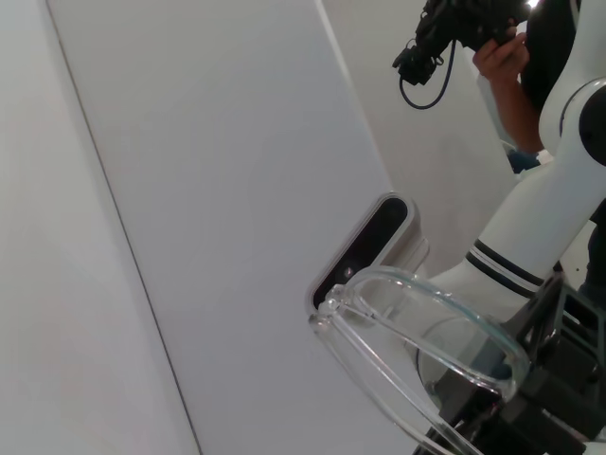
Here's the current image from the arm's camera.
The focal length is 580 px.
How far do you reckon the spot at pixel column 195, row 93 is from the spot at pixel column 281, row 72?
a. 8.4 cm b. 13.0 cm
b
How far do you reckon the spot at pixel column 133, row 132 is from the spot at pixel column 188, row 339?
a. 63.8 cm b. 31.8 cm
b
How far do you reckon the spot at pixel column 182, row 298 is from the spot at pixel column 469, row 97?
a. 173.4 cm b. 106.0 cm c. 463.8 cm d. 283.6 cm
b
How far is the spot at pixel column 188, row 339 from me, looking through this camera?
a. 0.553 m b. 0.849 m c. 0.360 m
b
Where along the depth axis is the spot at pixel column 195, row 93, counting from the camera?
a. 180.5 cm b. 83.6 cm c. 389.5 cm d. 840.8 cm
b
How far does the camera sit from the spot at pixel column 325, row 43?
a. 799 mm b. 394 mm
a
